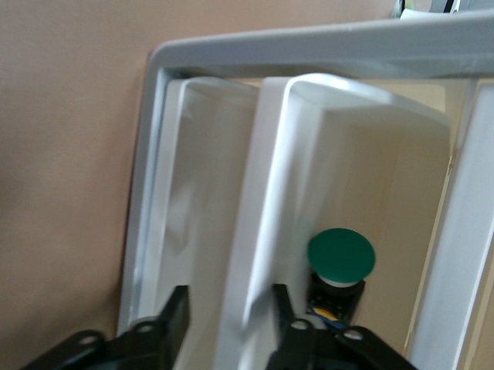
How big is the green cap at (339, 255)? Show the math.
True size ≈ 3.7 cm
Endpoints: (308, 255), (374, 255)
Size in the image = 374 - 308 = 66 px
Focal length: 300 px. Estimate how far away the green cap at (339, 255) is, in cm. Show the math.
Distance from the camera = focal length * true size / size in the image = 300 * 3.7 / 66 = 16.8 cm
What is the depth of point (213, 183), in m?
0.185
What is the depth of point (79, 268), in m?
0.154
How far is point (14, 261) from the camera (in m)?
0.128
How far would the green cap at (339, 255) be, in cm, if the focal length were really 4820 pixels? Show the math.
Distance from the camera = focal length * true size / size in the image = 4820 * 3.7 / 66 = 270.2 cm
